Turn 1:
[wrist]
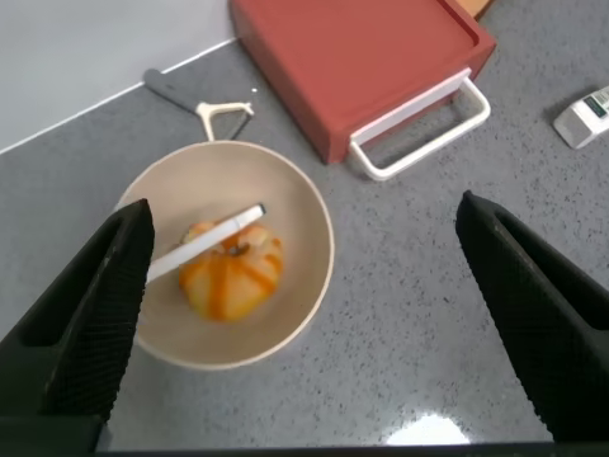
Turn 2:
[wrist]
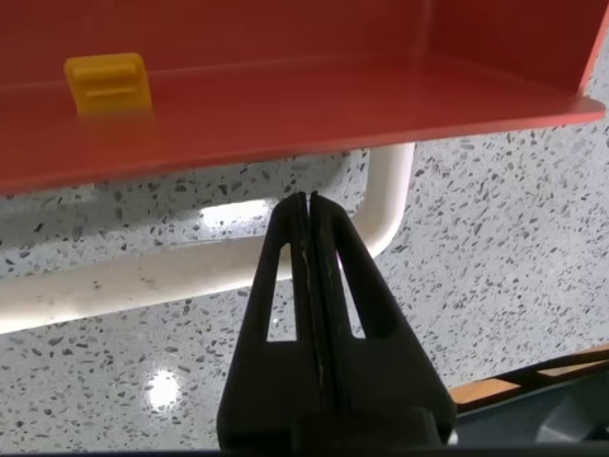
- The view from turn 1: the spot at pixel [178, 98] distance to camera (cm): 48.0
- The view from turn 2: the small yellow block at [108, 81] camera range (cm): 8.2
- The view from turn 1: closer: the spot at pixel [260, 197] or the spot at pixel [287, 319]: spot at pixel [287, 319]
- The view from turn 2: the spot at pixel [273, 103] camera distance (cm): 9.3
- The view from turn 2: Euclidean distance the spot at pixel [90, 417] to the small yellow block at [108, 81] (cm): 15.0
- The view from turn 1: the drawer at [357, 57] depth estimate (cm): 42.3
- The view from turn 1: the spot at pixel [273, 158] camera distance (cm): 36.9
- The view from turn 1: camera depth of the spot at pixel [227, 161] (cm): 39.0
